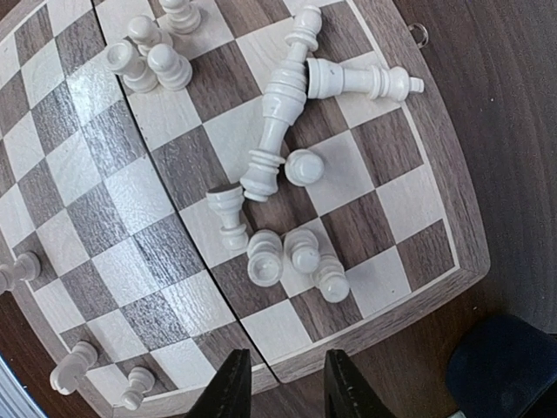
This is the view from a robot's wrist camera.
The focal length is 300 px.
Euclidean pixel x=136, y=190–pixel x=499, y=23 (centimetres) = 26.3
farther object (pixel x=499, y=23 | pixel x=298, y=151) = pixel x=499, y=23
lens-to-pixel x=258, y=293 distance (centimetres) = 13.8
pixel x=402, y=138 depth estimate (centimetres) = 13.2
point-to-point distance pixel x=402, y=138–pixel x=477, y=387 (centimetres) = 16.7
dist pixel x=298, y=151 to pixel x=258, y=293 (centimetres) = 6.9
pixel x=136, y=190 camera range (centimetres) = 12.7
